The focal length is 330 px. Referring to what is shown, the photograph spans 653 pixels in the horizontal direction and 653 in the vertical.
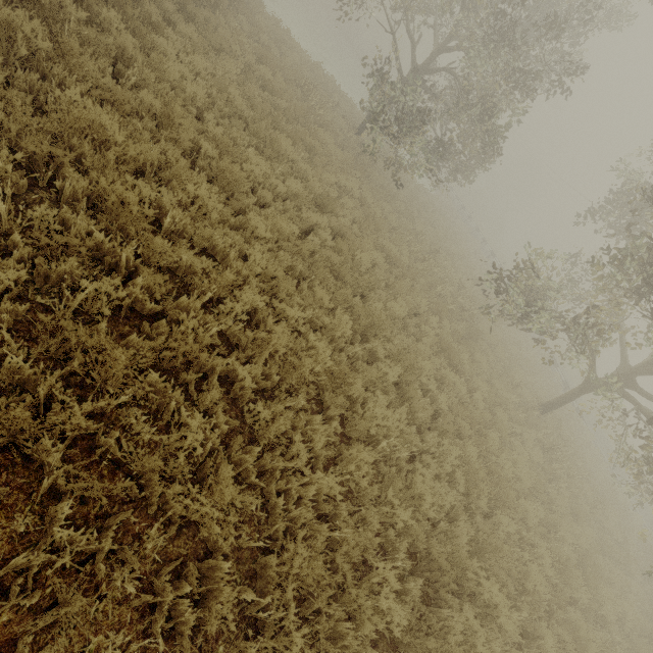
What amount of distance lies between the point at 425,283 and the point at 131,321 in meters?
9.63

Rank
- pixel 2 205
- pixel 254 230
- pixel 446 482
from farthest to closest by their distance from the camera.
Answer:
pixel 446 482
pixel 254 230
pixel 2 205

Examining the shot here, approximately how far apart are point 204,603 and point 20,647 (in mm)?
1263

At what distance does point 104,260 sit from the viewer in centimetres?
391

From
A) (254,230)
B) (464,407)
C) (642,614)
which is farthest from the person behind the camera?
(642,614)

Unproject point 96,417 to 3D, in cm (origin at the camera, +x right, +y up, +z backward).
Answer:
(-220, -87, -312)

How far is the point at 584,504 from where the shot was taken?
1134 centimetres

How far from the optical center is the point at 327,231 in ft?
27.3

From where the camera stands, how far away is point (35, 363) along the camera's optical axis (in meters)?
2.97

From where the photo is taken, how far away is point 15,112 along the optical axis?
12.0 ft

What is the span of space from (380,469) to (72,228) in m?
5.44

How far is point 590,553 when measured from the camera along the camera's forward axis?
30.3 ft

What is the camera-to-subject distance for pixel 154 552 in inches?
109

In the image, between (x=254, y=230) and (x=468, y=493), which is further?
(x=468, y=493)

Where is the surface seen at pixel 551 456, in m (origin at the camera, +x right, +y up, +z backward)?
(8.26, -4.78, -11.98)

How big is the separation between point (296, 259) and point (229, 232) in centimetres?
165

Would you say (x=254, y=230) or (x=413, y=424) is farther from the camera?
(x=413, y=424)

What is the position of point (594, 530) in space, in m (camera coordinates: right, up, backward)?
(9.27, -7.04, -11.30)

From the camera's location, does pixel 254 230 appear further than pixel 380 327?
No

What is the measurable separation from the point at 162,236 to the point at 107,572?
13.4ft

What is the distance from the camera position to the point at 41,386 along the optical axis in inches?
99.8

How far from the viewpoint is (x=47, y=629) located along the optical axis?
7.47 ft
